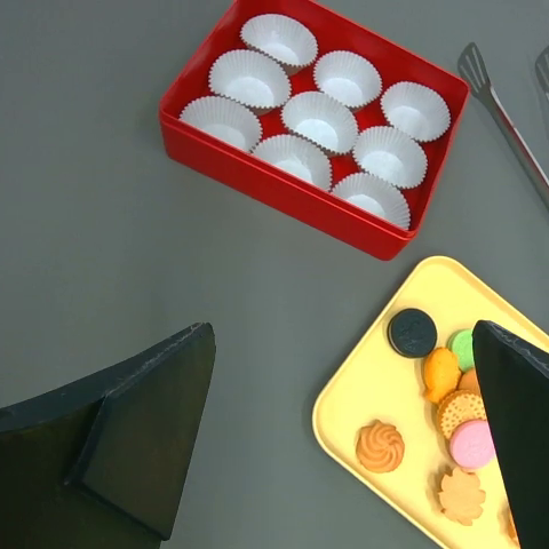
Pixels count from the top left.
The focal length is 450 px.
Along the approach vector, what's the offset from the TCP to the paper cup seen at (386, 153)? Answer: 31.4 cm.
Tell me how much farther the gripper must advance to line up with the orange swirl seen at (381, 446). Answer: 4.9 cm.
For alignment with the tray seen at (375, 386), would you move the gripper left or right? Answer: Right.
Does the TCP fall short of the red box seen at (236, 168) after 40 cm along its heading? Answer: No.
Approach-axis distance from fingertips to the tray seen at (375, 386), please. Answer: 9.9 cm.
Robot self-check: advance 20 cm in gripper direction; still short of the orange cookie seen at (462, 406)? Answer: No.
Is the orange cookie seen at (462, 406) left or right of the gripper, and by how much? Answer: 10.5 cm to the right.
